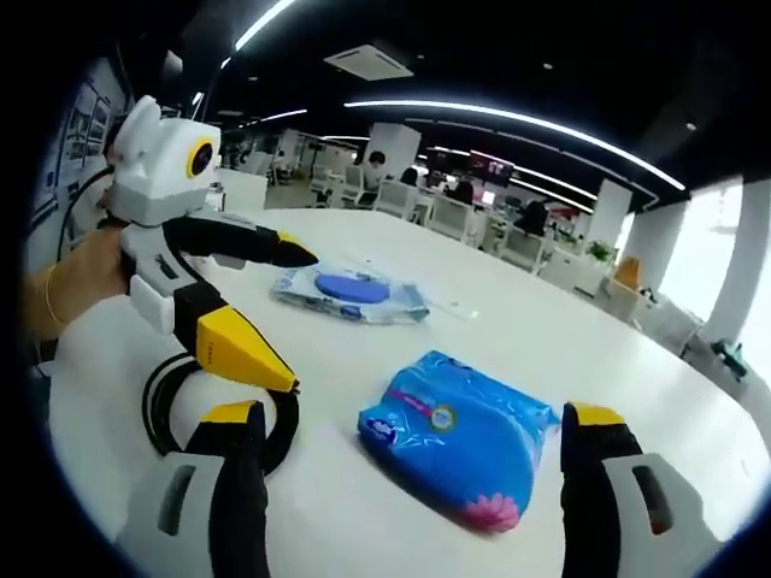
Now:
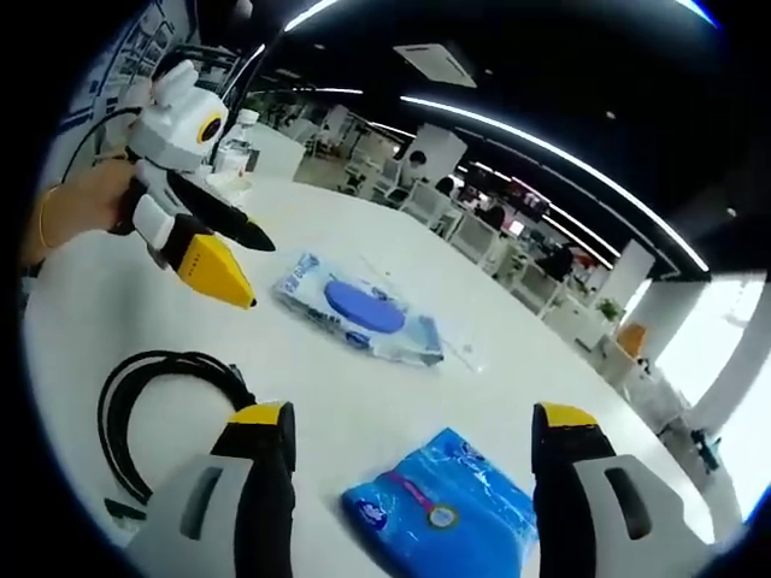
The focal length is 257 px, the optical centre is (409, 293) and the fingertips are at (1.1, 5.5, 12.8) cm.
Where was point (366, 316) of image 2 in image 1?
[355, 293]
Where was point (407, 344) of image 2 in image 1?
[395, 307]
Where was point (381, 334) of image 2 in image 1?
[370, 304]
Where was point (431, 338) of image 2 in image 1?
[415, 299]
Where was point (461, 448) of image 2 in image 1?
[448, 361]
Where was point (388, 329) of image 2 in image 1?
[376, 300]
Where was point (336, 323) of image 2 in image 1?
[329, 303]
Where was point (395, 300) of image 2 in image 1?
[378, 278]
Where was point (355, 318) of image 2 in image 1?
[345, 297]
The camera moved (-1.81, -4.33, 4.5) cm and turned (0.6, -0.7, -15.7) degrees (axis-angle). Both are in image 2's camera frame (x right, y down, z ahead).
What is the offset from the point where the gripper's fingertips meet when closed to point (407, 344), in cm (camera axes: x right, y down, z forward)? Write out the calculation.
In image 1: (395, 307)
Lens distortion: small
Corrected for the turn = (395, 307) rotated by (-0.6, 0.7, 15.7) degrees = (394, 306)
Shift in y = 306 − 344 = -38 px
Pixels from centre = 306 − 293 = 13 px
Depth = (focal length × move down − pixels from centre × move ahead) ÷ shift = (257 × (-4.33) − 13 × 4.5) ÷ (-38) = (-1112.81 − 58.5) ÷ (-38) = -1171.31 ÷ (-38) = 30.8 cm
Right of the camera = (x − centre x) × depth ÷ focal length = (407 − 409) × 30.8 ÷ 257 = -0.2 cm
Down from the camera = (y − centre y) × depth ÷ focal length = (344 − 293) × 30.8 ÷ 257 = 6.1 cm
Offset = (right, down, depth) − fingertips = (-0.2, 6.1, 30.8) − (1.1, 5.5, 12.8) = (-1.3, 0.6, 18.0) cm
Between the fingers? no
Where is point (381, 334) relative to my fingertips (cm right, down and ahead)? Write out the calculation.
In image 1: (370, 304)
Lens distortion: small
Corrected for the turn = (370, 304) rotated by (-0.6, 0.7, 15.7) degrees = (371, 296)
Shift in y = 296 − 334 = -38 px
Pixels from centre = 296 − 293 = 3 px
Depth = (focal length × move down − pixels from centre × move ahead) ÷ shift = (257 × (-4.33) − 3 × 4.5) ÷ (-38) = (-1112.81 − 13.5) ÷ (-38) = -1126.31 ÷ (-38) = 29.6 cm
Right of the camera = (x − centre x) × depth ÷ focal length = (381 − 409) × 29.6 ÷ 257 = -3.2 cm
Down from the camera = (y − centre y) × depth ÷ focal length = (334 − 293) × 29.6 ÷ 257 = 4.7 cm
Offset = (right, down, depth) − fingertips = (-3.2, 4.7, 29.6) − (1.1, 5.5, 12.8) = (-4.3, -0.8, 16.8) cm
Between the fingers? no
